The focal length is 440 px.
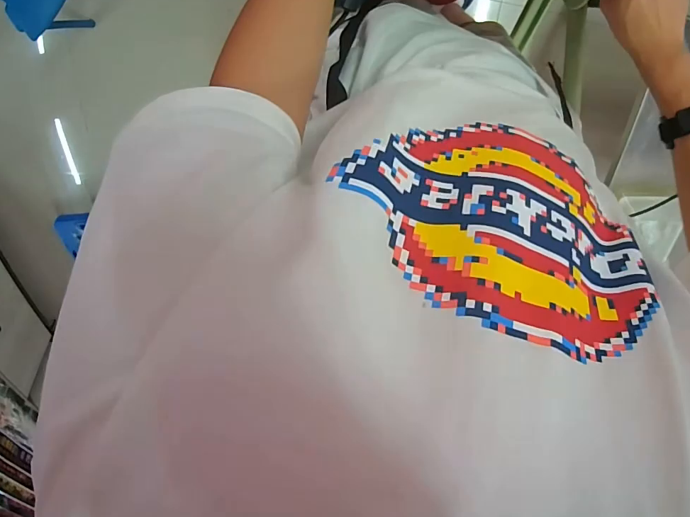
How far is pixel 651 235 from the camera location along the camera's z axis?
98.5 cm

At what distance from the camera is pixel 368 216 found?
22.2cm

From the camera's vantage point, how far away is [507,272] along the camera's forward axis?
0.679 ft

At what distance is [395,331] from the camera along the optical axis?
7.24 inches

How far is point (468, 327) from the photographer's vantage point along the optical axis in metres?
0.188

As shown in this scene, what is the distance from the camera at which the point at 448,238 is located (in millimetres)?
225

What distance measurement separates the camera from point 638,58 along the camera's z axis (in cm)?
33.0

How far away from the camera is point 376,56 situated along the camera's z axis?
41.6 cm

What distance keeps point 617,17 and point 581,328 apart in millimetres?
342

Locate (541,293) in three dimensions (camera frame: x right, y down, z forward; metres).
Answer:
(0.099, 0.019, 0.205)

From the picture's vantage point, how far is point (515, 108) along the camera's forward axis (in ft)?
1.029

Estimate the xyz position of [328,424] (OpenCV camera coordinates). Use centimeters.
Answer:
(-0.8, 6.2, 15.6)

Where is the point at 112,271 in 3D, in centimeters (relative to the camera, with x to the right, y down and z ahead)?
(-12.2, 0.8, 20.4)
